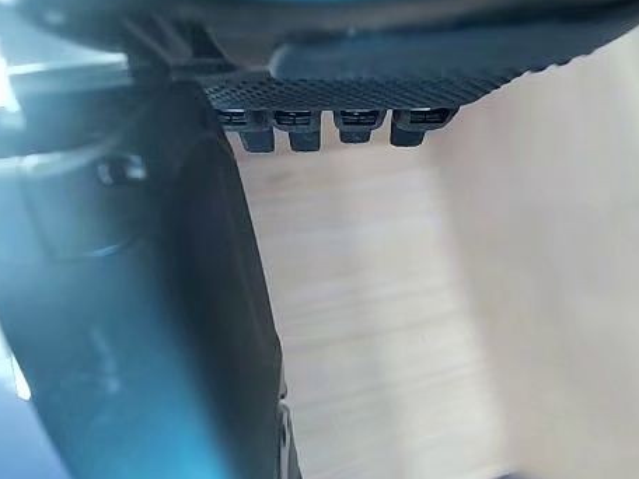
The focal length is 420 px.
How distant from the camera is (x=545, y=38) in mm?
57

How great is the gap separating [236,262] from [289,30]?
0.032 meters

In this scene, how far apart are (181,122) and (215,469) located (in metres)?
0.050

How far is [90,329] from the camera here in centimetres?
5.0

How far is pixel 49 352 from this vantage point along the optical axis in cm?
5.1

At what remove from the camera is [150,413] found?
5.7 centimetres

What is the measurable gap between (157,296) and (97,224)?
0.034ft

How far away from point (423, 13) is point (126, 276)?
46mm

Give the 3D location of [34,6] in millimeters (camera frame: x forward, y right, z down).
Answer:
(46, -30, -25)

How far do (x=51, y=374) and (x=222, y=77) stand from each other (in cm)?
4.5

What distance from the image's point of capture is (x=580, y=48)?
2.33 inches

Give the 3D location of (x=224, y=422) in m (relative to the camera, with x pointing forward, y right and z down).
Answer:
(0.062, -0.014, 0.026)

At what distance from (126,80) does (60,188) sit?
0.015m

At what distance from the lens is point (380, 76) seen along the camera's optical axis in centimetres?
6.8

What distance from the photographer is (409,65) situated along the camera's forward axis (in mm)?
64

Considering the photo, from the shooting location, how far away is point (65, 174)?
0.042 meters

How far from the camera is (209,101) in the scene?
6.3 centimetres

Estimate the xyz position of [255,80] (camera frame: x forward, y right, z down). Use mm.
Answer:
(65, -10, -24)
